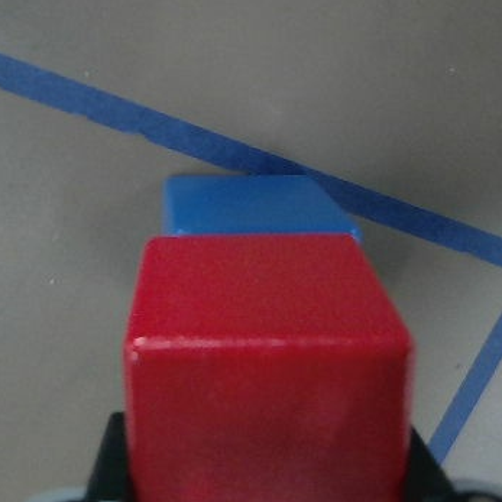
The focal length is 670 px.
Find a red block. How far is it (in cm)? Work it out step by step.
Pixel: (268, 342)
Endpoints: (126, 392), (408, 392)
Size in pixels = 408 - 126 = 282 px
Actual size ≈ 5.2 cm
Distance = focal length × actual size / size in pixels = 670 × 5.2 / 282 = 12.4 cm
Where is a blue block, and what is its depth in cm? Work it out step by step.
Pixel: (204, 204)
Endpoints: (163, 203), (340, 208)
Size in pixels = √((340 - 163)² + (208 - 203)²) = 177 px
Actual size ≈ 5.0 cm
Distance = focal length × actual size / size in pixels = 670 × 5.0 / 177 = 18.9 cm
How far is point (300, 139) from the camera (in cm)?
21.6
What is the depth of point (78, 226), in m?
0.216
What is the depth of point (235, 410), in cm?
12.4
